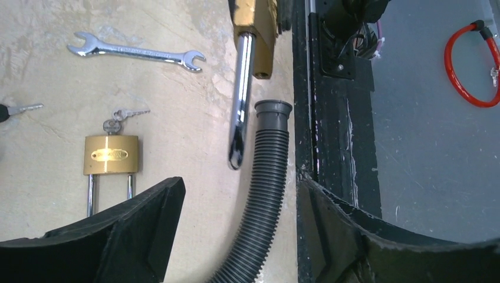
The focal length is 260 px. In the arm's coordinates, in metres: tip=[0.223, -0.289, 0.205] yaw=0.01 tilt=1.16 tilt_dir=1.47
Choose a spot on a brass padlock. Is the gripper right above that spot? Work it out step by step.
Brass padlock: at (111, 150)
Spot straight below the gripper: (206, 204)
Gap right in the picture ≈ -0.116 m
Gap up in the picture ≈ 0.057 m
Picture right, in the arm's axes = (cos(yaw), sin(yaw)) = (cos(0.01), sin(0.01)) = (1.000, 0.010)
Picture up, in the arm's axes = (-sin(yaw), cos(yaw)) = (-0.010, 1.000)
Move = gap right × picture right + gap up × picture up = -0.116 × (1.000, 0.010) + 0.057 × (-0.010, 1.000) = (-0.117, 0.056) m
Goal = tip + move = (0.223, -0.289) + (-0.117, 0.056) = (0.106, -0.233) m
Length of the move = √((-0.117)² + 0.056²) = 0.130 m
Lined up (within 0.02 m)? 0.130 ≥ 0.02, so no
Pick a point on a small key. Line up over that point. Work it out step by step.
Small key: at (7, 111)
Spot straight below the gripper: (206, 204)
Gap right in the picture ≈ -0.230 m
Gap up in the picture ≈ 0.095 m
Picture right, in the arm's axes = (cos(yaw), sin(yaw)) = (cos(0.01), sin(0.01)) = (1.000, 0.010)
Picture up, in the arm's axes = (-sin(yaw), cos(yaw)) = (-0.010, 1.000)
Move = gap right × picture right + gap up × picture up = -0.230 × (1.000, 0.010) + 0.095 × (-0.010, 1.000) = (-0.231, 0.093) m
Goal = tip + move = (0.223, -0.289) + (-0.231, 0.093) = (-0.008, -0.196) m
Length of the move = √((-0.231)² + 0.093²) = 0.249 m
Lined up to begin with (within 0.02 m)? 0.249 ≥ 0.02, so no
